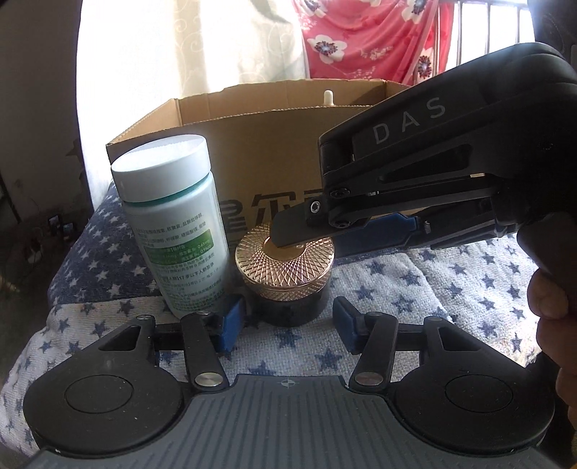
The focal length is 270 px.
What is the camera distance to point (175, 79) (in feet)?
2.606

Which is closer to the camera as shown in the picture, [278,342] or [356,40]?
[278,342]

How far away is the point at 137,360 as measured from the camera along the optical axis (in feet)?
0.210

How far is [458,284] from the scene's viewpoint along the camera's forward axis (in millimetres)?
180

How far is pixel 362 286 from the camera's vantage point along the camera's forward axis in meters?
0.188

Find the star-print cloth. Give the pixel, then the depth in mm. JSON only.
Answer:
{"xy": [450, 285], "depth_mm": 179}

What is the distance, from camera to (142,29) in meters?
0.445

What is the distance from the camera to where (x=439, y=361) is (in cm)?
6.5

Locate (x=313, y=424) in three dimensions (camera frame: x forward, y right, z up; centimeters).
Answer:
(4.8, 0.4, -3.8)

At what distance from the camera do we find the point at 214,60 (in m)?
0.847

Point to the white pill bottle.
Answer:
(173,231)

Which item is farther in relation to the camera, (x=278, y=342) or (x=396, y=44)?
(x=396, y=44)

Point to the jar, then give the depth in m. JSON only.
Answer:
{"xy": [285, 274], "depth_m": 0.141}

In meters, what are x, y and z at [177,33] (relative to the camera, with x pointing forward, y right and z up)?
(0.689, -0.405, 0.735)

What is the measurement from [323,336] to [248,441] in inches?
4.78

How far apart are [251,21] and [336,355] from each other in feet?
4.091

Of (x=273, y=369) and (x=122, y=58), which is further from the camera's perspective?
(x=122, y=58)

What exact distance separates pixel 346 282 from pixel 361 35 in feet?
5.000

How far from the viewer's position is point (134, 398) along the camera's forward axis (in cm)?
4.9

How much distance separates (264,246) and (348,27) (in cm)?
163.4
